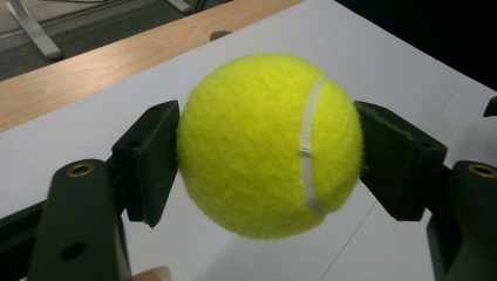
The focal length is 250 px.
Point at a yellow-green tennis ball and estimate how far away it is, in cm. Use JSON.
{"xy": [270, 134], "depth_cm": 7.7}
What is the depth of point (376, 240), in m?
0.235
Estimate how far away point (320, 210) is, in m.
0.085
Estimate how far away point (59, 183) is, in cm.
6.7
